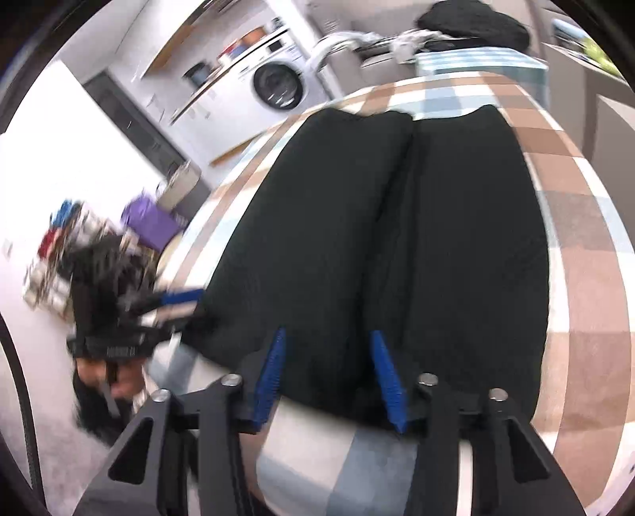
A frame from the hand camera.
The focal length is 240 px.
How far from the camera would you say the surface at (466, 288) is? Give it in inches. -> roughly 5.0 inches
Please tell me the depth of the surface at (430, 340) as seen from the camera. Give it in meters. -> roughly 0.123 meters
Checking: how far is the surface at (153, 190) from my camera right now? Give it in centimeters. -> roughly 149.7 centimeters
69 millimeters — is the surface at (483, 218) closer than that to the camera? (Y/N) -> N
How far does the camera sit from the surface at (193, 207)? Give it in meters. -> roughly 1.394 meters
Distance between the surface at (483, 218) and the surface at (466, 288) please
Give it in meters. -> roughly 0.054 meters
